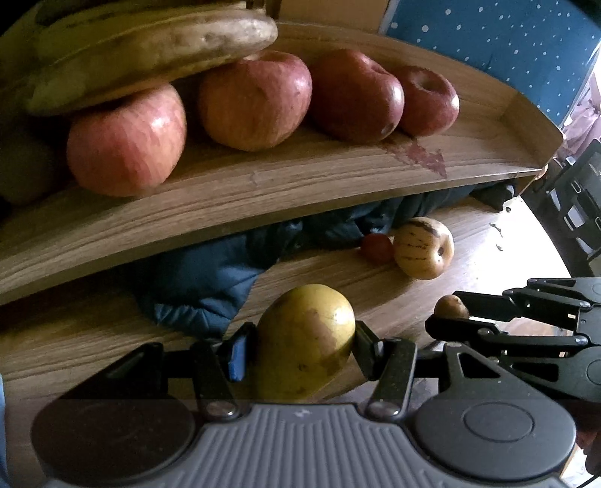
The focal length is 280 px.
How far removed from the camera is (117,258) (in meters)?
0.12

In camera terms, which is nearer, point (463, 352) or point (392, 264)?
point (463, 352)

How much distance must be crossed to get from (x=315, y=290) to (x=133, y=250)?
0.298ft

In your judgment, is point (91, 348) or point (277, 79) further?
point (91, 348)

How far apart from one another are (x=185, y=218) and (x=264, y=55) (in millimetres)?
104

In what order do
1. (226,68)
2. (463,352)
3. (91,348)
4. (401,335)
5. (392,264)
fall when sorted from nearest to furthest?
(463,352) < (226,68) < (91,348) < (401,335) < (392,264)

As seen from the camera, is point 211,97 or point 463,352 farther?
point 211,97

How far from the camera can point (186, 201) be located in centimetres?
13.2

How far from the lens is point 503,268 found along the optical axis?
0.25 meters

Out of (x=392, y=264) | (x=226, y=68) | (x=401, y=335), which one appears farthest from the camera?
(x=392, y=264)

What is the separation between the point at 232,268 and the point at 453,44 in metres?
0.30

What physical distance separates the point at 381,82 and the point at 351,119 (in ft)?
0.11

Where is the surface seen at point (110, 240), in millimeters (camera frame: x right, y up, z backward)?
(-95, 10, -113)

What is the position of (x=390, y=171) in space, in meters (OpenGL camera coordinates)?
(0.060, 0.061, -0.177)

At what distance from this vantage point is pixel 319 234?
18.9 cm

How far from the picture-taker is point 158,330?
0.519 feet

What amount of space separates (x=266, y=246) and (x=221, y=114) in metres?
0.08

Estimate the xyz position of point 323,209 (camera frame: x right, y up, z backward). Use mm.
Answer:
(12, 29, -159)

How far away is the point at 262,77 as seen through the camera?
113 millimetres

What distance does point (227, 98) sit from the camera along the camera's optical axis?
11.7cm

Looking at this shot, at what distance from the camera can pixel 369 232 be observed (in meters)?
0.21

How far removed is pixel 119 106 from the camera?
3.32 inches

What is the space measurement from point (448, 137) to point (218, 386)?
0.912 ft
